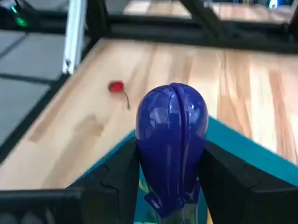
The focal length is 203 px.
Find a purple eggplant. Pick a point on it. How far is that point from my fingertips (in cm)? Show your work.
Where the fingertips would meet: at (172, 145), depth ≈ 10.9 cm
Purple eggplant: at (172, 140), depth ≈ 7.8 cm
Ahead = object depth - fingertip depth = 7.8 - 10.9 = -3.1 cm
Right of the fingertips ≈ -0.3 cm
Down from the fingertips ≈ -0.7 cm
Distance = √(ahead² + right² + down²) = √((-3.1)² + (-0.3)² + (-0.7)²) = 3.2 cm
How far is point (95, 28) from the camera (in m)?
0.379
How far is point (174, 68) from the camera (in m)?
0.322
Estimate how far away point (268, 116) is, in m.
0.250
